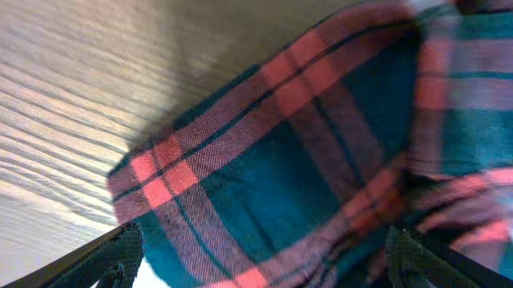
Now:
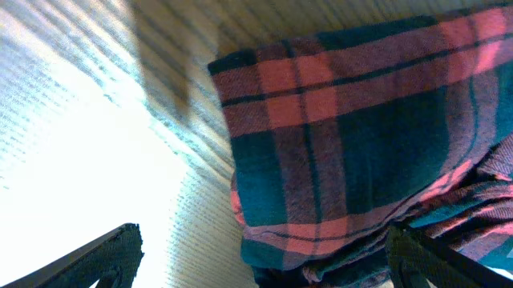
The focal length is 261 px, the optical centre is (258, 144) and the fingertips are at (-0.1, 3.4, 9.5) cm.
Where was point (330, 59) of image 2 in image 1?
[177, 139]
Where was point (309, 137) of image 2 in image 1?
[182, 206]
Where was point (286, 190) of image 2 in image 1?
[181, 256]
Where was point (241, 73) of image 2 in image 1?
[121, 173]
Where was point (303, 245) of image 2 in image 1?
out of view
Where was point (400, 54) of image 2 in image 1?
[229, 112]
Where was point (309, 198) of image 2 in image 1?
[205, 259]
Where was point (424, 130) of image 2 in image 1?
[288, 164]
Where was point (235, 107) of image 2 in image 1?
[119, 202]
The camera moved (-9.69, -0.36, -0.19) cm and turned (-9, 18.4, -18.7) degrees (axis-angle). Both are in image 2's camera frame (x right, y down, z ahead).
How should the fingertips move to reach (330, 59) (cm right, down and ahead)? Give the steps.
Match in image 1: (177, 139)
Lens distortion: small
With the camera's turn undone = (177, 139) rotated by (9, -18.4, 18.7) degrees = (84, 47)
Parallax in x = 84 - 330 = -246 px
Pixels from centre = 84 - 258 = -174 px
Depth = (focal length * move right - pixels from centre * move ahead) / parallax = (261 * (-9.69) - (-174) * (-0.19)) / (-246) = (-2529.09 - 33.06) / (-246) = -2562.15 / (-246) = 10.4 cm
Right of the camera = (x - centre x) * depth / focal length = (330 - 258) * 10.4 / 261 = 2.9 cm
Down from the camera = (y - centre y) * depth / focal length = (59 - 144) * 10.4 / 261 = -3.4 cm
From the fingertips = (right, down, depth) - fingertips = (2.9, -3.4, 10.4) - (-0.1, 3.4, 9.5) = (3.0, -6.8, 0.9) cm
Would closing now pinch that exact spot? no
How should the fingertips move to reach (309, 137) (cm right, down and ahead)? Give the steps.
Match in image 1: (182, 206)
Lens distortion: small
With the camera's turn undone = (182, 206) rotated by (9, -18.4, 18.7) degrees = (69, 125)
Parallax in x = 69 - 309 = -240 px
Pixels from centre = 69 - 258 = -189 px
Depth = (focal length * move right - pixels from centre * move ahead) / parallax = (261 * (-9.69) - (-189) * (-0.19)) / (-240) = (-2529.09 - 35.91) / (-240) = -2565 / (-240) = 10.7 cm
Right of the camera = (x - centre x) * depth / focal length = (309 - 258) * 10.7 / 261 = 2.1 cm
Down from the camera = (y - centre y) * depth / focal length = (137 - 144) * 10.7 / 261 = -0.3 cm
From the fingertips = (right, down, depth) - fingertips = (2.1, -0.3, 10.7) - (-0.1, 3.4, 9.5) = (2.2, -3.7, 1.2) cm
Would closing now pinch that exact spot? no
